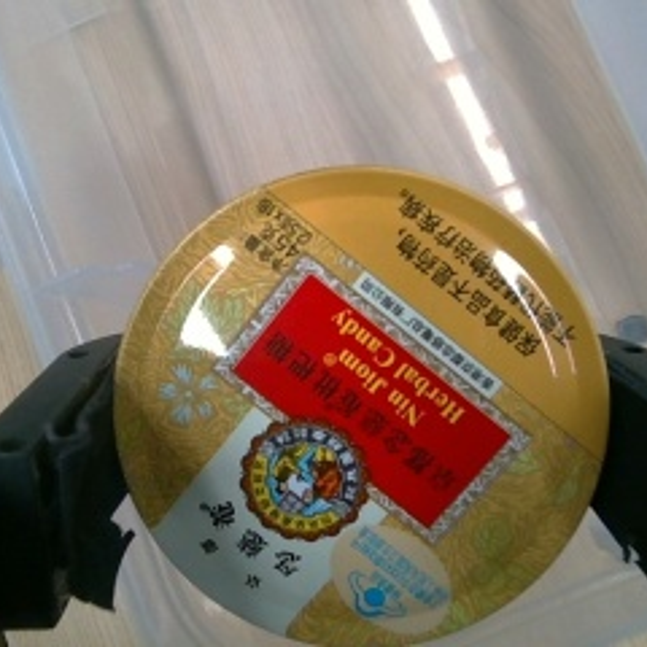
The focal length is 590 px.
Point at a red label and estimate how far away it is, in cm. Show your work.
Position in the image: (322, 365)
Endpoints: (270, 321), (469, 482)
Apparent size = √((469 - 270)² + (482 - 321)²) = 256 px
Physical size ≈ 3.2 cm
Distance = focal length × physical size / apparent size = 590 × 3.2 / 256 = 7.4 cm
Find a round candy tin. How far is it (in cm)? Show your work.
Position in the image: (362, 413)
Endpoints: (117, 405), (607, 405)
Apparent size = 607 - 117 = 490 px
Physical size ≈ 6.3 cm
Distance = focal length × physical size / apparent size = 590 × 6.3 / 490 = 7.6 cm
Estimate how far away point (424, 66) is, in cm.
21.5
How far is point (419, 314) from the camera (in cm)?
7.2
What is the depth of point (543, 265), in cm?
7.2
